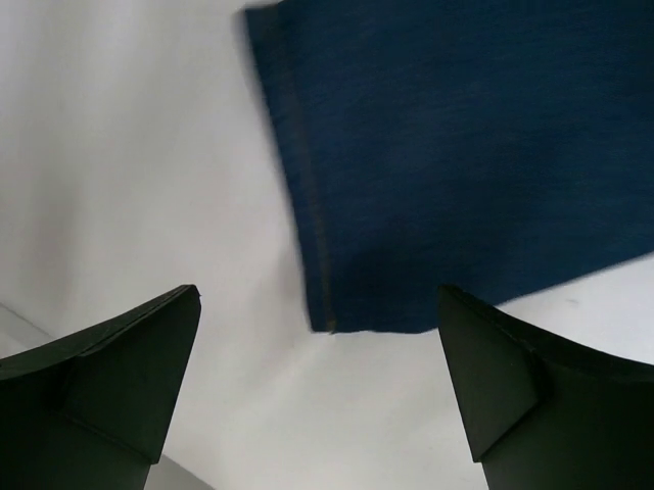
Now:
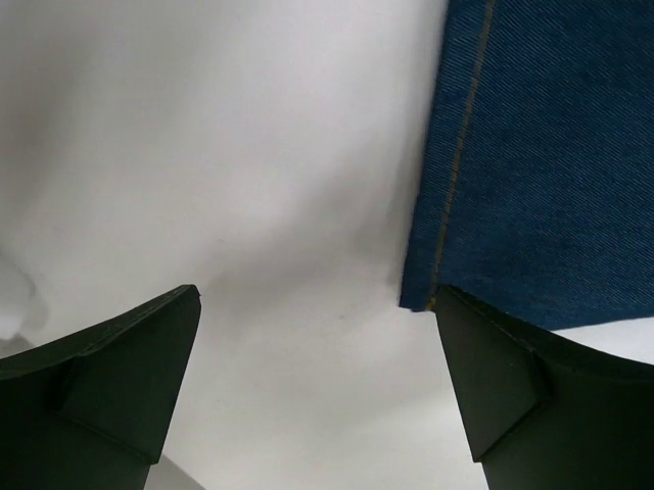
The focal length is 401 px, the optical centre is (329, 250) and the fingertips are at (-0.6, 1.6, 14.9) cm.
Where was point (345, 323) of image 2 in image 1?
[294, 351]
